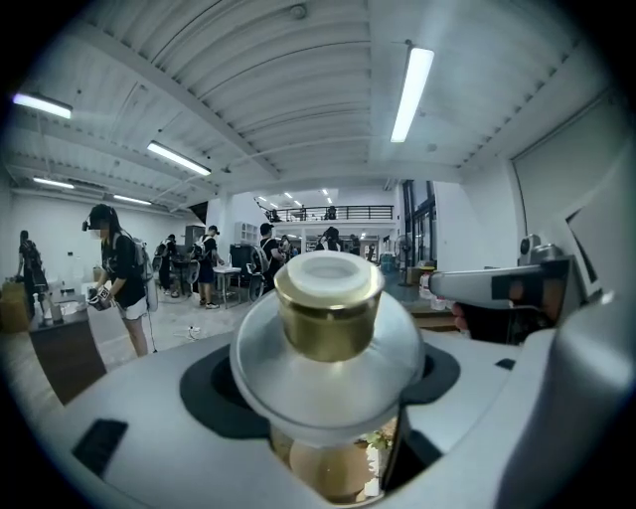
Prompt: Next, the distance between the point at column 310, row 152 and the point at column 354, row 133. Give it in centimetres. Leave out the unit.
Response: 83.6

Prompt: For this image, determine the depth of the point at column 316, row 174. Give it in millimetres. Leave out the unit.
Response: 2778

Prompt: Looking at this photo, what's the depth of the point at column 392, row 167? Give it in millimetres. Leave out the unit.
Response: 2443

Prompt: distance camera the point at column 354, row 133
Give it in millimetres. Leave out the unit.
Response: 1826

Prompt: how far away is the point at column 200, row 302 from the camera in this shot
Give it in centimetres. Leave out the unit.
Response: 260.0

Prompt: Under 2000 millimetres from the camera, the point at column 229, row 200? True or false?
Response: False.

